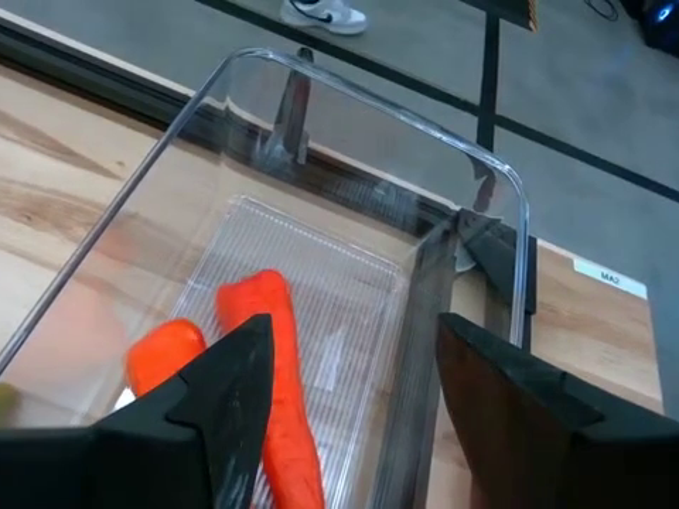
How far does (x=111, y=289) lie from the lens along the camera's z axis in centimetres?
23.7

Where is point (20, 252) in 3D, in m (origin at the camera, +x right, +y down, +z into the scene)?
(-0.166, -0.001, 0.229)

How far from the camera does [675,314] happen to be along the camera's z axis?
5.237 feet

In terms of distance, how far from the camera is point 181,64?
1.440m

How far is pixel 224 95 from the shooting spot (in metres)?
0.212

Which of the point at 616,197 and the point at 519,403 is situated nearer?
the point at 519,403

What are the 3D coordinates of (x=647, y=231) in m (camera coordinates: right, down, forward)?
(1.140, -0.087, 1.771)

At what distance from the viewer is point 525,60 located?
2096 millimetres

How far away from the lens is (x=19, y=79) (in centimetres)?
27.8

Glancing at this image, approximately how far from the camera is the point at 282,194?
298 mm

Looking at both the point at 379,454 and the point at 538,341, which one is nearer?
the point at 379,454

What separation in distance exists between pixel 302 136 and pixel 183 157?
0.292ft

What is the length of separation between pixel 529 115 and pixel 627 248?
0.633 meters

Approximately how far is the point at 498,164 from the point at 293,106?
0.352 ft

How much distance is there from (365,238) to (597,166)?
1.894 meters

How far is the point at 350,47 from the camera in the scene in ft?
5.754

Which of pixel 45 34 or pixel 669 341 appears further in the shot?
pixel 669 341
